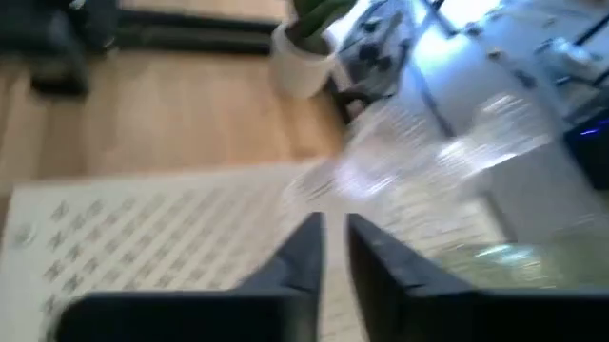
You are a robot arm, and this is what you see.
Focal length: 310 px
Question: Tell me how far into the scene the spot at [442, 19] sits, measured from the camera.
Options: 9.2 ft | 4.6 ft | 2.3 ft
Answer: 9.2 ft

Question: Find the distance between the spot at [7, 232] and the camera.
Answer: 0.5 ft

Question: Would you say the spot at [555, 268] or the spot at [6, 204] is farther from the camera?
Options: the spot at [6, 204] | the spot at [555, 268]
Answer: the spot at [555, 268]

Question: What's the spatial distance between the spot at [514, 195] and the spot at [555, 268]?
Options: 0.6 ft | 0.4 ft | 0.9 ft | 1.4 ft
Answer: 1.4 ft

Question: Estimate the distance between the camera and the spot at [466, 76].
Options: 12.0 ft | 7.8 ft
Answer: 7.8 ft

